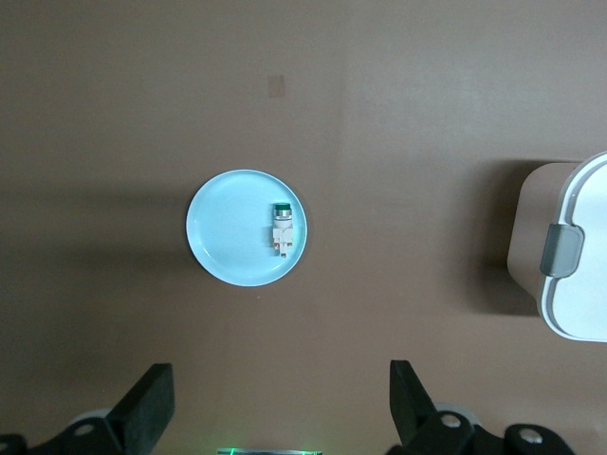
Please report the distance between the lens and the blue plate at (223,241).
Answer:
585 mm
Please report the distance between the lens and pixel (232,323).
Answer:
624 mm
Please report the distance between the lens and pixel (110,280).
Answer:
604 mm
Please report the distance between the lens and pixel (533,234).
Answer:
496 mm
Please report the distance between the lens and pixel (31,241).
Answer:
588 mm
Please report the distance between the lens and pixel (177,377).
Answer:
650 mm
